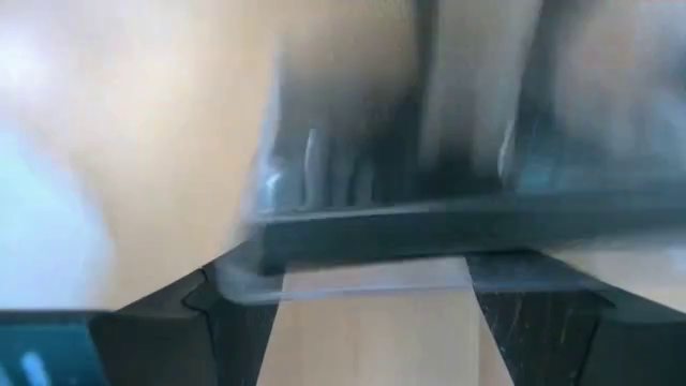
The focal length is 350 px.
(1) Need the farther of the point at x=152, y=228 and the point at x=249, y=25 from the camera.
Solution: For the point at x=152, y=228 versus the point at x=249, y=25, the deeper object is the point at x=249, y=25.
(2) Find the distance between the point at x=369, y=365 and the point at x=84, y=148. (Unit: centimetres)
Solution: The estimated distance from the point at x=84, y=148 to the point at x=369, y=365 is 17.2 cm.
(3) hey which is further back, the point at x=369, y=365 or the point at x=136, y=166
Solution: When the point at x=369, y=365 and the point at x=136, y=166 are compared by camera distance, the farther is the point at x=136, y=166.
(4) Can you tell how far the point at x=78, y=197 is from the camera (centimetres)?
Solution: The camera is separated from the point at x=78, y=197 by 16.4 cm.
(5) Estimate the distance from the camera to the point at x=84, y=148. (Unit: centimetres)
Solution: The distance from the camera to the point at x=84, y=148 is 17.4 cm.
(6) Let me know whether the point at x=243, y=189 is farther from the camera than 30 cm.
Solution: Nope.
